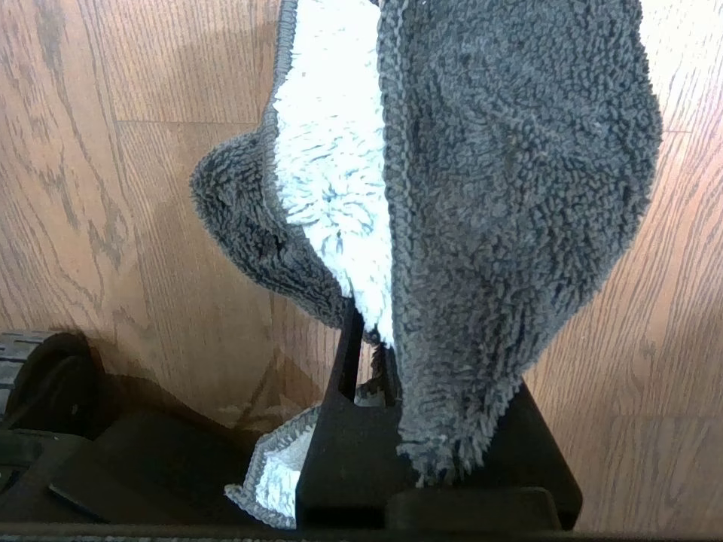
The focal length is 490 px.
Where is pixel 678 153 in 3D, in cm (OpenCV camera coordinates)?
(28.7, -10.7, 43.3)

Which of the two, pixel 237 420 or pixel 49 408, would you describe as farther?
pixel 237 420

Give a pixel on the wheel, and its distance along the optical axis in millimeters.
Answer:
(1,369), 416 millimeters

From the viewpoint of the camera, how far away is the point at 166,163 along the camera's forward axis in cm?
44.7

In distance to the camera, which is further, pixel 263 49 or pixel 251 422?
pixel 251 422

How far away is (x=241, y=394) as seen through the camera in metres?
0.546

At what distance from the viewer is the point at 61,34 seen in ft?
1.333

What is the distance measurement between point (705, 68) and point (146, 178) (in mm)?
502

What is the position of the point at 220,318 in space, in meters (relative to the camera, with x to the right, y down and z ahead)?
(-0.147, 0.048, 0.509)

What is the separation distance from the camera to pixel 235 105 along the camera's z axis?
42.5cm

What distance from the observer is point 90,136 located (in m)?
0.439

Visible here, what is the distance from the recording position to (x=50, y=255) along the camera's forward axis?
1.596ft

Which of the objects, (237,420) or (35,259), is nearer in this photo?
(35,259)

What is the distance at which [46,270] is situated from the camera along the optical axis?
493mm

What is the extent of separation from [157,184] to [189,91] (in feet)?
0.299

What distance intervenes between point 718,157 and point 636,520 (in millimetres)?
451

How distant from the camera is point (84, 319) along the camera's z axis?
51.4 cm

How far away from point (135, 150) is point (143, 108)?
40mm
